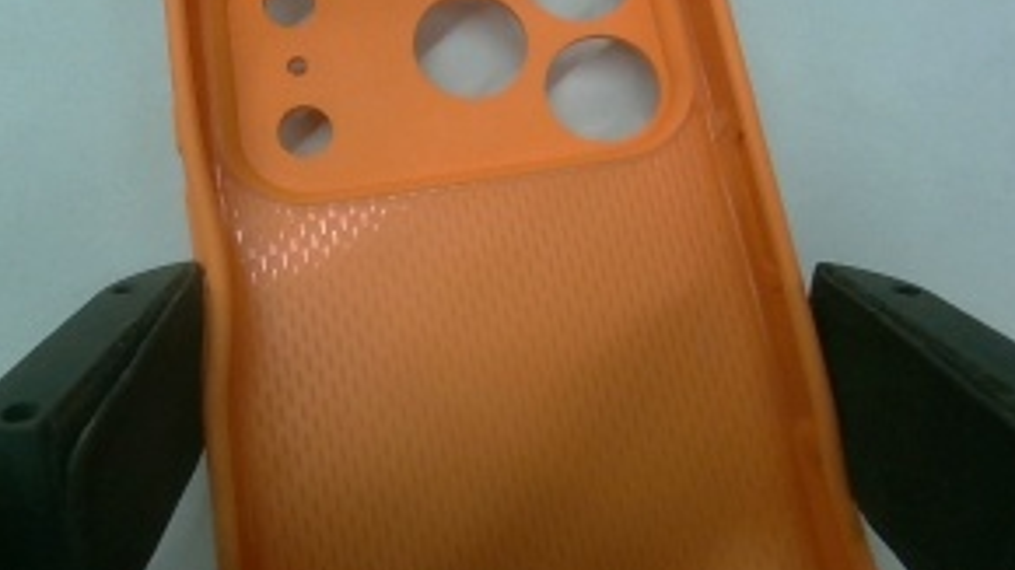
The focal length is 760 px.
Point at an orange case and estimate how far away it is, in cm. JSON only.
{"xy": [526, 463], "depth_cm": 8.7}
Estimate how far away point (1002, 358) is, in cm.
6.7
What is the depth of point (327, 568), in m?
0.084
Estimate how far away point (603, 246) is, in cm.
9.3
